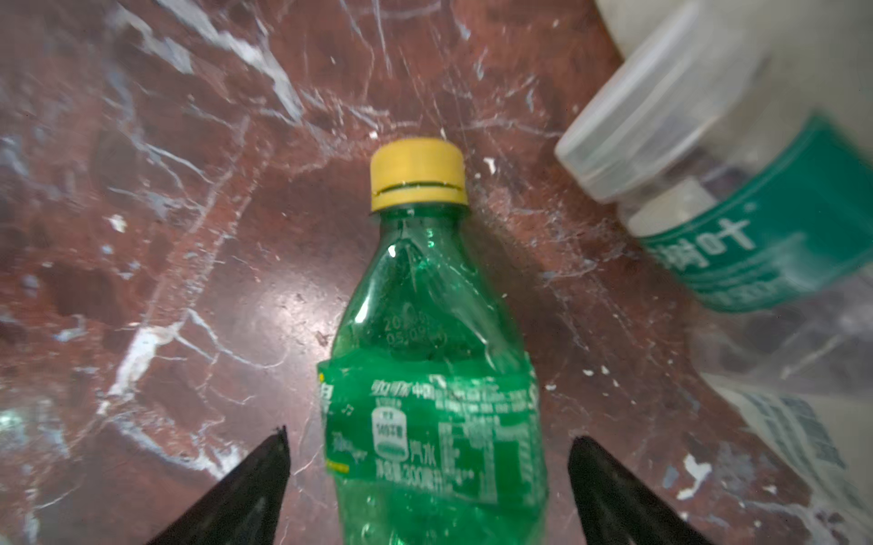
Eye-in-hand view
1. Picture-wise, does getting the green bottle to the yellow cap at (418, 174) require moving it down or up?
up
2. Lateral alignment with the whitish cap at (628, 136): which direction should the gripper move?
right
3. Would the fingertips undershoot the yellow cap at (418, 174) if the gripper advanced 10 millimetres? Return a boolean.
true
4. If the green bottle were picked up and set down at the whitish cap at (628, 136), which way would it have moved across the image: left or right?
right
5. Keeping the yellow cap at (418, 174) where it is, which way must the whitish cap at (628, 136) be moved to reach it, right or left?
left
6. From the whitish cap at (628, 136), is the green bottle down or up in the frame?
down
